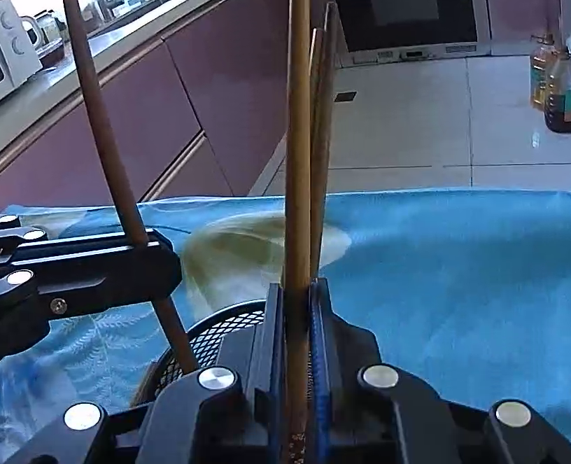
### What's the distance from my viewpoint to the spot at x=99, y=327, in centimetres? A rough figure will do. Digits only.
32

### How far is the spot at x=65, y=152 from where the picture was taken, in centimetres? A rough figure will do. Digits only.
81

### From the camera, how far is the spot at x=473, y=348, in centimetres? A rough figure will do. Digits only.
22

